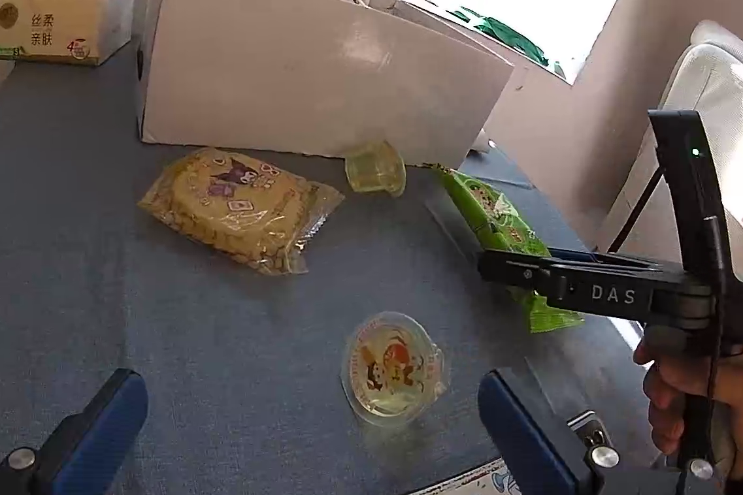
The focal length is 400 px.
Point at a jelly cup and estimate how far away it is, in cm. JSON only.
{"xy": [375, 168], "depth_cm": 27.0}
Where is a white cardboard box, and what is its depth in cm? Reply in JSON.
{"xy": [317, 64], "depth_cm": 24.2}
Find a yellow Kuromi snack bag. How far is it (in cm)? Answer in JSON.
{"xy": [238, 208], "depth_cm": 20.1}
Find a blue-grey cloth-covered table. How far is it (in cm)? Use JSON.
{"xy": [16, 260], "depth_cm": 15.3}
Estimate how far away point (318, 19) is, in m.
0.22
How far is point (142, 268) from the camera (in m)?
0.18
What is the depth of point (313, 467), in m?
0.14
